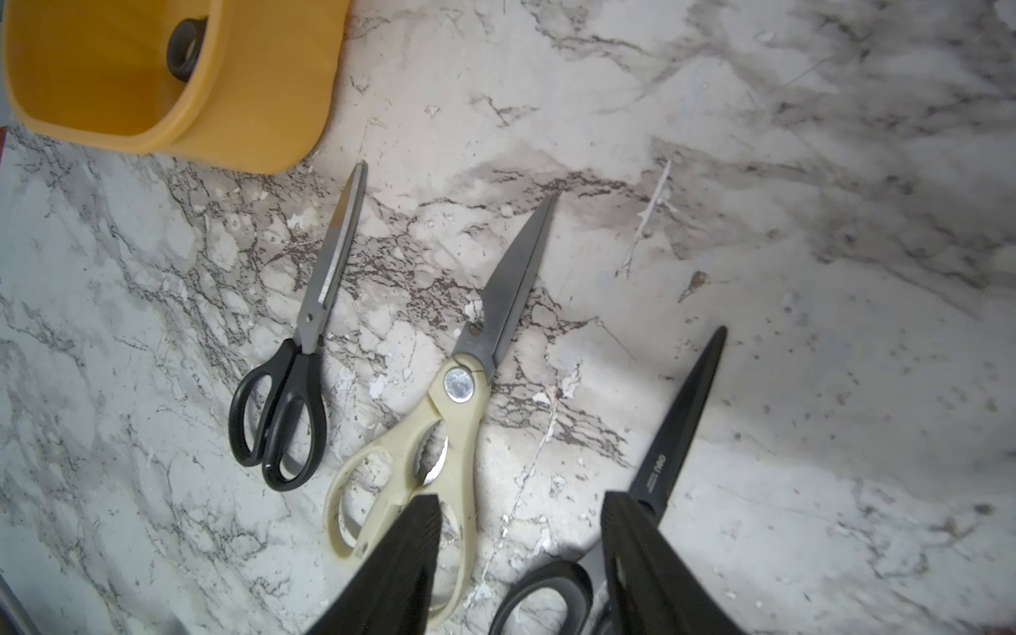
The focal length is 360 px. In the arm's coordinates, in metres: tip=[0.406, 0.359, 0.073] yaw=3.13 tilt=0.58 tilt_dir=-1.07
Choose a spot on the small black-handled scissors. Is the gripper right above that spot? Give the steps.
Small black-handled scissors: at (291, 369)
Spot straight below the gripper: (552, 449)
Offset right in the image ≈ -0.138 m
Offset up in the image ≈ 0.026 m
Image right, in the arm's axes = (cos(yaw), sin(yaw)) = (cos(3.13), sin(3.13)) = (-1.000, 0.012)
Image up, in the arm's axes = (-sin(yaw), cos(yaw)) = (-0.012, -1.000)
Move = offset right * image right + offset up * image up = -0.138 * (-1.000, 0.012) + 0.026 * (-0.012, -1.000) = (0.138, -0.028) m
Target = tip + move = (0.406, 0.359) + (0.138, -0.028) = (0.544, 0.331) m
Length of the move = sqrt(0.138^2 + (-0.028)^2) = 0.141 m
Lined up (within 0.02 m)? 0.141 >= 0.02, so no
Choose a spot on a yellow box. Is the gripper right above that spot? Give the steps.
Yellow box: at (93, 89)
Spot straight below the gripper: (552, 449)
Offset right in the image ≈ -0.219 m
Offset up in the image ≈ 0.155 m
Image right, in the arm's axes = (cos(yaw), sin(yaw)) = (cos(3.13), sin(3.13)) = (-1.000, 0.012)
Image up, in the arm's axes = (-sin(yaw), cos(yaw)) = (-0.012, -1.000)
Move = offset right * image right + offset up * image up = -0.219 * (-1.000, 0.012) + 0.155 * (-0.012, -1.000) = (0.217, -0.158) m
Target = tip + move = (0.406, 0.359) + (0.217, -0.158) = (0.623, 0.201) m
Length of the move = sqrt(0.217^2 + (-0.158)^2) = 0.268 m
Lined up (within 0.02 m)? 0.268 >= 0.02, so no
